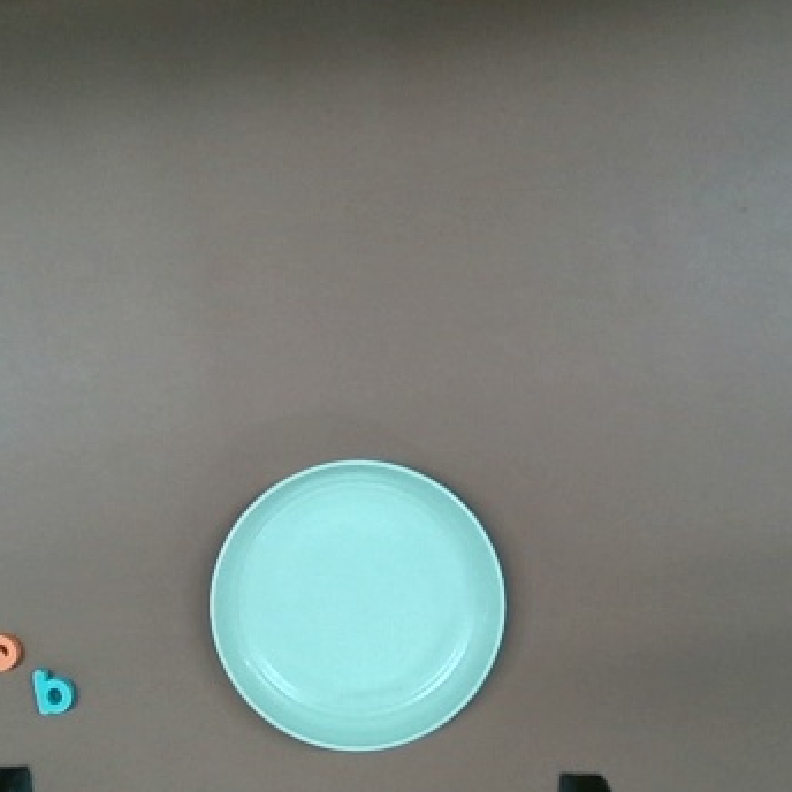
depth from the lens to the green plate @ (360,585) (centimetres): 62.2
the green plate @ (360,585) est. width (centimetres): 19.8
